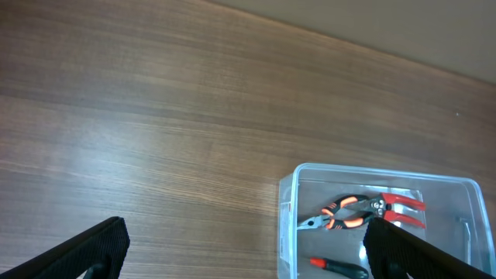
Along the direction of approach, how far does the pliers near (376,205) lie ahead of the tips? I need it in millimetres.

271 mm

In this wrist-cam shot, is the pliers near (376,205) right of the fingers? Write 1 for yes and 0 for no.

1

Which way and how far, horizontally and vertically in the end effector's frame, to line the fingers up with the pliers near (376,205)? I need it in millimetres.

right by 221 mm; down by 223 mm

